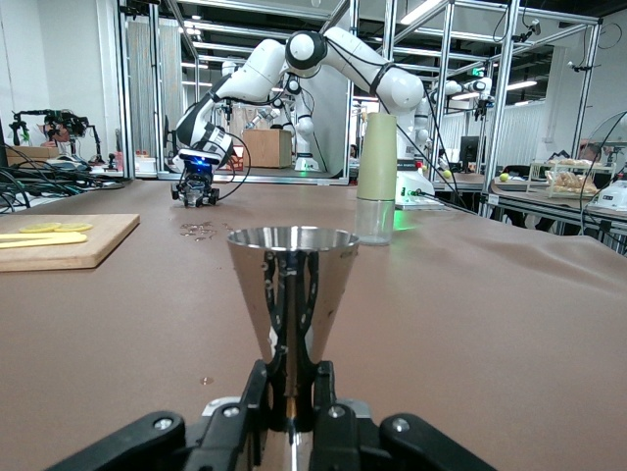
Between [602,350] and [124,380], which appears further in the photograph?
[602,350]

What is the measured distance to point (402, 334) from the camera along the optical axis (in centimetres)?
35.4

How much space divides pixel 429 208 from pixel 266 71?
63.4 centimetres

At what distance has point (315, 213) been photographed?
1.045 metres

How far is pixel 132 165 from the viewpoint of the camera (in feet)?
5.694

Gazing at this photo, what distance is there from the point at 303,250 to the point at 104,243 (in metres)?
0.537

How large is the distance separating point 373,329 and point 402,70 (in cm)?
90.4

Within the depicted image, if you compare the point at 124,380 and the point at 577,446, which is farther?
the point at 124,380

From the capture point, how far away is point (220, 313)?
0.382 m

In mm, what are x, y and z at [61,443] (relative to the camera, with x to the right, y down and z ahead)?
(-141, 112, 208)

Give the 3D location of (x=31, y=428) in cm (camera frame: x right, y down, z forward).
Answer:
(-16.5, 10.9, 21.7)

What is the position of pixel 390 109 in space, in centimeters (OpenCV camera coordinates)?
(21.4, -37.9, 110.3)

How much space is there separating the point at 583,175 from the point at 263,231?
83.47 inches

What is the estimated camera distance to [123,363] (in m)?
0.286

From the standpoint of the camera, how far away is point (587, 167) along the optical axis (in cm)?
179.0

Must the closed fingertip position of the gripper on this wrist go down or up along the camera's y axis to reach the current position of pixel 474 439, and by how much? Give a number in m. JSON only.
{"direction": "down", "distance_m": 0.056}

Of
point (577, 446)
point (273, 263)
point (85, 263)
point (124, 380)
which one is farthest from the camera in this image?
point (85, 263)

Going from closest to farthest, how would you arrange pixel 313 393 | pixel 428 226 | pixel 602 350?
pixel 313 393
pixel 602 350
pixel 428 226

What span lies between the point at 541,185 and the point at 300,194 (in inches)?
56.11

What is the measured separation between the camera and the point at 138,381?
26.5 centimetres

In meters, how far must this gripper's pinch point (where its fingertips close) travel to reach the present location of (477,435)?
0.135

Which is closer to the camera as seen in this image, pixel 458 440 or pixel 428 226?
pixel 458 440

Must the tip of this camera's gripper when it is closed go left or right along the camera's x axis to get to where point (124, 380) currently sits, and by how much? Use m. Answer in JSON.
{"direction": "left", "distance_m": 0.125}

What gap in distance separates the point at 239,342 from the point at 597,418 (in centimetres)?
26.3

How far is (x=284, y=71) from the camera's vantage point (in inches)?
45.62

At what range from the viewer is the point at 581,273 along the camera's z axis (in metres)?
0.557

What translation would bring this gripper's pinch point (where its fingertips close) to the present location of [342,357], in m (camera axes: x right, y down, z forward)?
(0.031, 0.033, 0.144)
